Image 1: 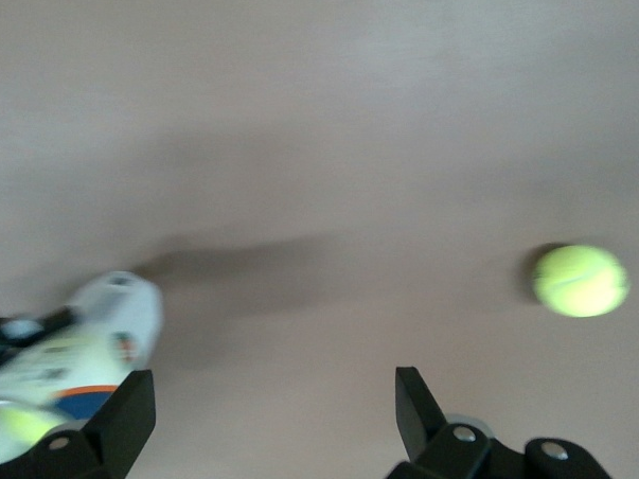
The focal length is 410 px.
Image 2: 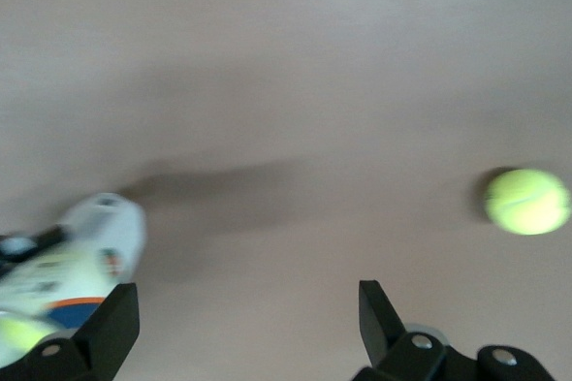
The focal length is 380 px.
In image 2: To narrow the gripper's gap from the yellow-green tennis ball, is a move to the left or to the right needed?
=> Right
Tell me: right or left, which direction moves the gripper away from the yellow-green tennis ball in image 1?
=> Left
